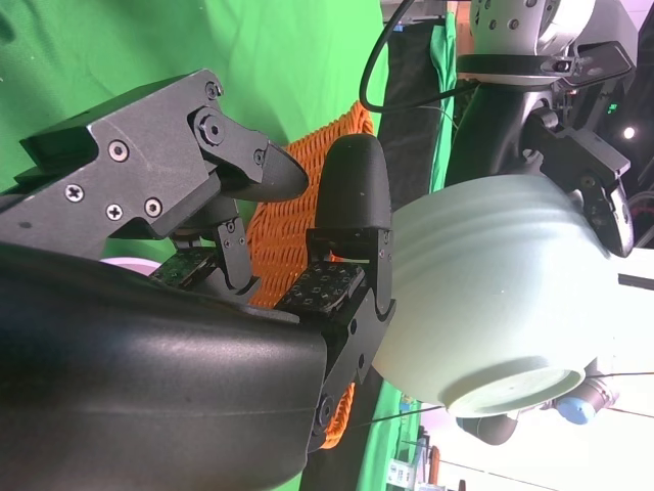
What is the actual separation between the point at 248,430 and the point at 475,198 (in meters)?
0.19

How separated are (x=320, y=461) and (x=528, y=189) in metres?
0.75

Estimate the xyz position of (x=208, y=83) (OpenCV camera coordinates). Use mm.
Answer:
(-34, -44, 108)

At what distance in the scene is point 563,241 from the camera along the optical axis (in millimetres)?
219

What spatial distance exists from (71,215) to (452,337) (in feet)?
0.64

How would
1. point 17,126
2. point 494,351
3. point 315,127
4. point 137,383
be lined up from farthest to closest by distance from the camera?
1. point 315,127
2. point 494,351
3. point 17,126
4. point 137,383

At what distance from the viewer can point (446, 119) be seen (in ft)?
3.89

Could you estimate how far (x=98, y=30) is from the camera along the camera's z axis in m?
0.19

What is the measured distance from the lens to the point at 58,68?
174 mm

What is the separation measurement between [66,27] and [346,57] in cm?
44.1

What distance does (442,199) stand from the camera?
0.24 metres

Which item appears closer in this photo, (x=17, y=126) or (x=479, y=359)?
(x=17, y=126)

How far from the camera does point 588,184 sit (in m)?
0.23

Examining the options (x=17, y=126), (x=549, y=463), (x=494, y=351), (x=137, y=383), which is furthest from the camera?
(x=549, y=463)

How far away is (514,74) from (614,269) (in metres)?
0.14

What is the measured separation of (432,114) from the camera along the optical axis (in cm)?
111.2

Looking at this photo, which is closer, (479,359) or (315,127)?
(479,359)

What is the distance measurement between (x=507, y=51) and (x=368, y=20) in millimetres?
476

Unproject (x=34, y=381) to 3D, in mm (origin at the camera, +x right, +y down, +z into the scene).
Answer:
(-40, 19, 53)

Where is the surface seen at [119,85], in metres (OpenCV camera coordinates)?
(-0.111, -0.083, 0.205)

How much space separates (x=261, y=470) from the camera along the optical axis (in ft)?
0.28

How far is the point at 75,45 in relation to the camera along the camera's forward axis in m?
0.18

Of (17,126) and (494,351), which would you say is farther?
(494,351)
